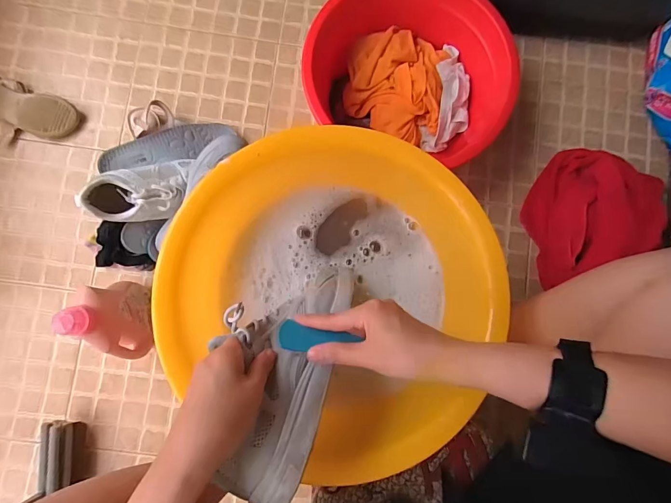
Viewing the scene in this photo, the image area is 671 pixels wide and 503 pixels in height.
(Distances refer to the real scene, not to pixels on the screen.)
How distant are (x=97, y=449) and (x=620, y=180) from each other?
3.778ft

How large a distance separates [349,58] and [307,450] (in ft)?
2.426

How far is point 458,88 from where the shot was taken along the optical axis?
0.766m

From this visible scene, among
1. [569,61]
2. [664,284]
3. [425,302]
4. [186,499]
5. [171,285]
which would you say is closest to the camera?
[186,499]

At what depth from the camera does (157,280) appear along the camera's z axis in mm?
411

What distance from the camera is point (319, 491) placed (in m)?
0.477

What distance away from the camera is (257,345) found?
38.4cm

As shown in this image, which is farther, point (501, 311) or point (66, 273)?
point (66, 273)

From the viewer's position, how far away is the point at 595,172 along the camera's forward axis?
765 mm

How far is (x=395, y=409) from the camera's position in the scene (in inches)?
17.76

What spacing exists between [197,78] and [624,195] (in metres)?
0.911

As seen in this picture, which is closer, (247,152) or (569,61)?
(247,152)

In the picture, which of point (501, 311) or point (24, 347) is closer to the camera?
point (501, 311)

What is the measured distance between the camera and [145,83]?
82.3cm

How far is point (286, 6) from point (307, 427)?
0.886 meters

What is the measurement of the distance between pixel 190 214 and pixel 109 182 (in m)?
0.354

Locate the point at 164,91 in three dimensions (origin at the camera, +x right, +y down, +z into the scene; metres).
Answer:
(-0.373, -0.348, 0.821)

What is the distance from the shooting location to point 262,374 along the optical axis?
1.139 ft

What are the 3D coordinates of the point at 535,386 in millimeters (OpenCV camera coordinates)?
(157, 106, 295)

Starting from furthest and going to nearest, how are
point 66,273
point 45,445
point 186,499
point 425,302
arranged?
point 66,273, point 45,445, point 425,302, point 186,499

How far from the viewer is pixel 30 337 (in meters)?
0.750

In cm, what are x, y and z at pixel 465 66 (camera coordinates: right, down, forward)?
(26.5, -37.8, 76.9)

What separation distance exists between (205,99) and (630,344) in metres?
0.844
